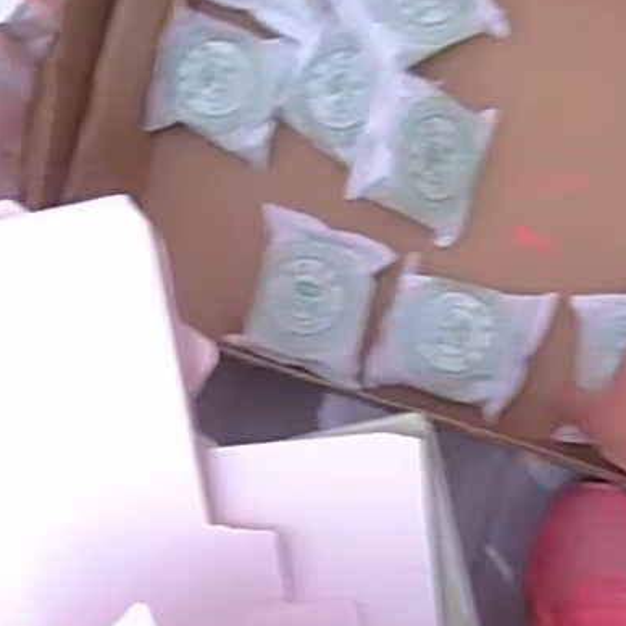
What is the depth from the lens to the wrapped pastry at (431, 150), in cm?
59.4
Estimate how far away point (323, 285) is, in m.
0.600
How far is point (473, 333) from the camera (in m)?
0.586
